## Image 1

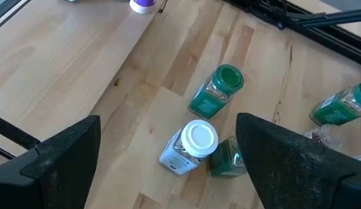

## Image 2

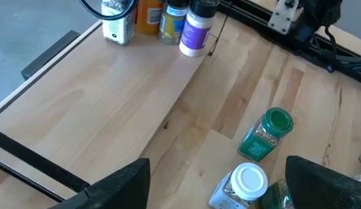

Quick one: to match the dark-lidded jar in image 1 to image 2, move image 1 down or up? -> down
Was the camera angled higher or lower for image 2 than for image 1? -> higher
